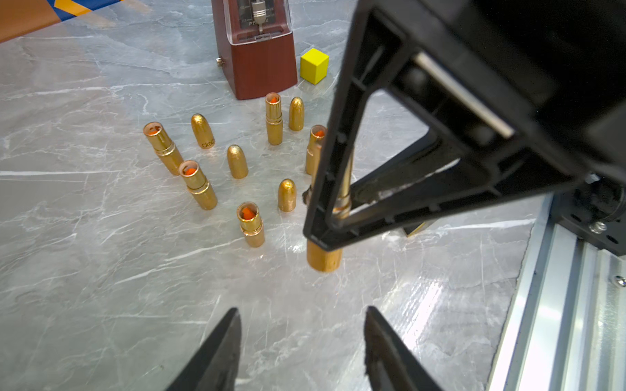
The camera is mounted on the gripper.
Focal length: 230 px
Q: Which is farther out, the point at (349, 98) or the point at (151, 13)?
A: The farther one is the point at (151, 13).
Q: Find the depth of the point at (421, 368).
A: 0.067 metres or so.
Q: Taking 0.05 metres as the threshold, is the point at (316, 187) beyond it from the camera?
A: Yes
